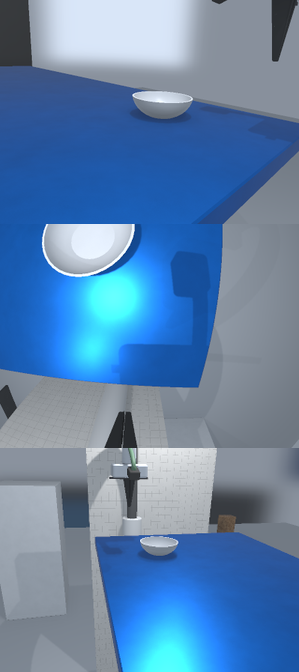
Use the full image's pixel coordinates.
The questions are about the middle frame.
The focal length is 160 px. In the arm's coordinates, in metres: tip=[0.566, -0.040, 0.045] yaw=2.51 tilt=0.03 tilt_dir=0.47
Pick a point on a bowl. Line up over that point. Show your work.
Bowl: pixel (88, 234)
Going straight down, the gripper lands at: (131, 358)
Gap right in the image ≈ -0.058 m
Gap up in the image ≈ 0.181 m
Image right, in the arm's axes = (cos(yaw), sin(yaw)) = (cos(2.51), sin(2.51)) = (-0.807, 0.590)
Image up, in the arm's axes = (-sin(yaw), cos(yaw)) = (-0.590, -0.807)
Move = gap right × image right + gap up × image up = -0.058 × (-0.807, 0.590) + 0.181 × (-0.590, -0.807) = (-0.060, -0.180) m
Goal = tip + move = (0.566, -0.040) + (-0.060, -0.180) = (0.506, -0.220) m
Distance to move = √((-0.060)² + (-0.180)²) = 0.190 m
Lined up already (within 0.02 m)? 0.190 ≥ 0.02, so no
